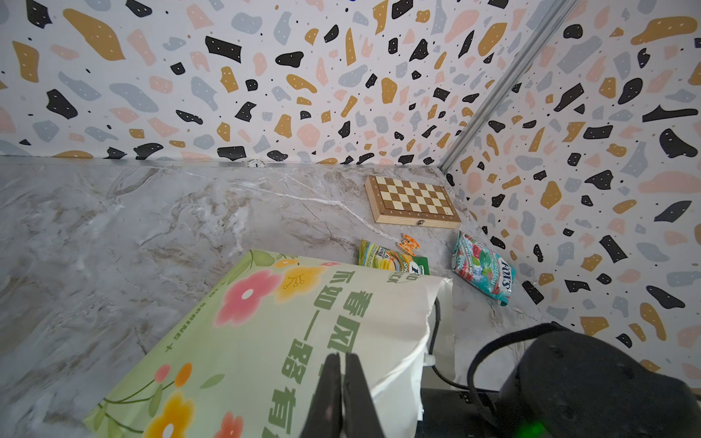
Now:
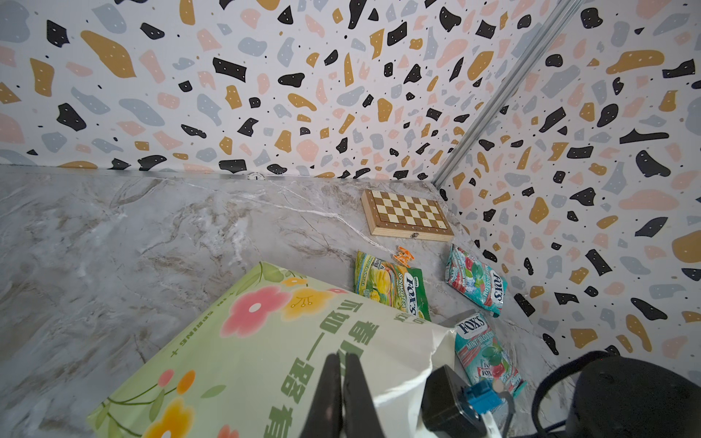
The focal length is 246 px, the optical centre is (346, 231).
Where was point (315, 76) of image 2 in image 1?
[315, 55]
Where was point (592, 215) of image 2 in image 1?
[609, 199]
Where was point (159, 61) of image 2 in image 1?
[148, 42]
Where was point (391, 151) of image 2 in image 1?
[396, 135]
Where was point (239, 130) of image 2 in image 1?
[236, 115]
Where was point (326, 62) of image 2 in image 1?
[327, 39]
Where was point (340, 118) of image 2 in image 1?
[342, 100]
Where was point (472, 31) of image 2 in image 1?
[484, 1]
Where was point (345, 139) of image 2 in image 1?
[348, 123]
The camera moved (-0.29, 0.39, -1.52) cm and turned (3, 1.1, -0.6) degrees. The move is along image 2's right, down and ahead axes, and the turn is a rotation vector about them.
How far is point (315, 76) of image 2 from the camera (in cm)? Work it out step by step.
Match in image 1: (315, 55)
Lens distortion: small, but non-square pixels can throw off triangulation
Depth by eye: about 48.7 cm
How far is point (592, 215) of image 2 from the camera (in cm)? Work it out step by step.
Match in image 1: (609, 199)
Lens distortion: small
Corrected for the turn = (609, 199) rotated by (-3, -1.1, 0.6) degrees = (598, 215)
Shift in x = 598 - 592 = 6 px, too small to triangulate
Depth by eye: about 55.5 cm
